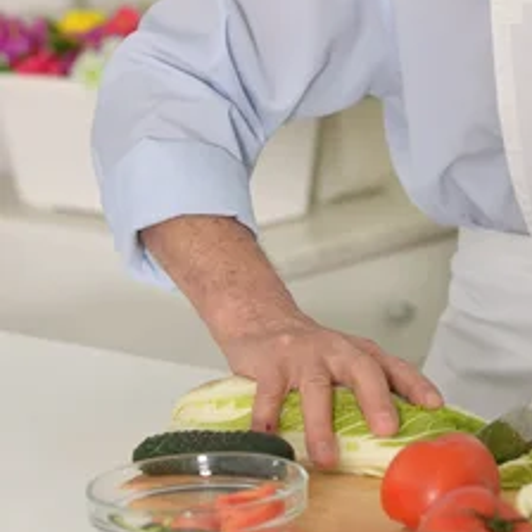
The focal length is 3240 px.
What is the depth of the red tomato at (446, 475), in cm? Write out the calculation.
Edge pixels: (381, 506), (492, 456)
Actual span ≈ 6.5 cm
Span in the image = √((492 − 381)² + (506 − 456)²) = 122 px
Distance from the camera = focal length × actual span / span in the image = 3240 × 6.5 / 122 = 172.6 cm
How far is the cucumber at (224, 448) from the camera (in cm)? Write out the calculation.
Edge pixels: (132, 451), (293, 447)
Actual span ≈ 9.0 cm
Span in the image = √((293 − 132)² + (451 − 447)²) = 161 px
Distance from the camera = focal length × actual span / span in the image = 3240 × 9.0 / 161 = 181.1 cm
